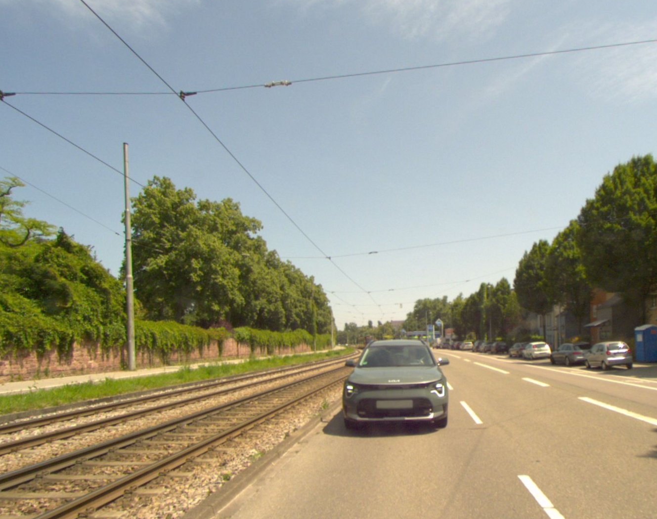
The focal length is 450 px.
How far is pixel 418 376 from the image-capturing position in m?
7.68

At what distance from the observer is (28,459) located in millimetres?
7626

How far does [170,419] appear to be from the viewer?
36.0 ft

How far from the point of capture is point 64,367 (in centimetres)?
2094

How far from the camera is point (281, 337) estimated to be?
55270 millimetres

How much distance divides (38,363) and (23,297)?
307cm

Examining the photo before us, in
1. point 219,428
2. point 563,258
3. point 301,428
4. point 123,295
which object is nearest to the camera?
point 301,428

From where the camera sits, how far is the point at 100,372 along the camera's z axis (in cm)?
2313

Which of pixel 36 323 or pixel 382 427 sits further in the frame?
pixel 36 323

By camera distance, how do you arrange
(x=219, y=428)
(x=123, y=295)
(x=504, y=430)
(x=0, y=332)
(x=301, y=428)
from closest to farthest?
(x=504, y=430)
(x=301, y=428)
(x=219, y=428)
(x=0, y=332)
(x=123, y=295)

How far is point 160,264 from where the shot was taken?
131 feet

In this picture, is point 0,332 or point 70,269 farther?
point 70,269

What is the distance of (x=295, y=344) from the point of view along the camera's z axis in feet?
209

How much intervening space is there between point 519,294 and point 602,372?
96.8 ft

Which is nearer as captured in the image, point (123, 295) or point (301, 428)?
point (301, 428)

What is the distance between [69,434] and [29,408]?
2286 mm

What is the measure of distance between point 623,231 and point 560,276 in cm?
1243

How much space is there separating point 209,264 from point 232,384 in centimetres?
2262

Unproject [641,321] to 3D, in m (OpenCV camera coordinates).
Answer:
(21.26, 3.90, 27.04)

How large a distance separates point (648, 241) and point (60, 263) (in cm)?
3084

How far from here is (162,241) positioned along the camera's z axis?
42.4 metres

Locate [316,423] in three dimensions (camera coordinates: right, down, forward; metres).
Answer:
(-0.21, 3.22, 8.63)

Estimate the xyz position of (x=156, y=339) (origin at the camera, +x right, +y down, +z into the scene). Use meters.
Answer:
(-9.48, 4.80, 27.67)
